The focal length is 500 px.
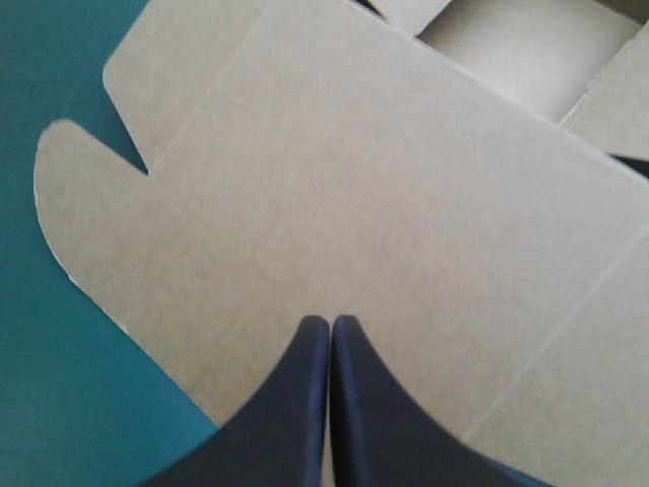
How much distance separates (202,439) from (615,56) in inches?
16.26

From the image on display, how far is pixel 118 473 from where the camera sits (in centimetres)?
31.4

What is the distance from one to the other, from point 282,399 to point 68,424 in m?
0.31

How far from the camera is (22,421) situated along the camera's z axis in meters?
0.33

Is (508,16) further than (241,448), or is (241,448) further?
(508,16)

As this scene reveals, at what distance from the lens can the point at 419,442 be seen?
0.07 m

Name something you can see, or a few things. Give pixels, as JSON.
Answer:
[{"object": "brown box", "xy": [345, 183]}]

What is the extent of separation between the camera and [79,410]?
1.076 ft

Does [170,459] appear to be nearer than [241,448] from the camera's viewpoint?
No

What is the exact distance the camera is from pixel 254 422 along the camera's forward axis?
0.246ft

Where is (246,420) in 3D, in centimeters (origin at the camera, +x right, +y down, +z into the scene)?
(-1.1, 3.0, 7.6)

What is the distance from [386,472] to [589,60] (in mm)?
432

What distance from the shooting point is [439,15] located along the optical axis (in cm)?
43.3

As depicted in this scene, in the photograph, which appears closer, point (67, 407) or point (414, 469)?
point (414, 469)

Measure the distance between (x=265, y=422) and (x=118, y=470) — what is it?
29.6 cm

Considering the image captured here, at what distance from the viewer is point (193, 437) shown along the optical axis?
0.32 metres

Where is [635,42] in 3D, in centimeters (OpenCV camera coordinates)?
(24.6, -14.0, 39.8)

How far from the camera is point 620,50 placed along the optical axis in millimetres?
406
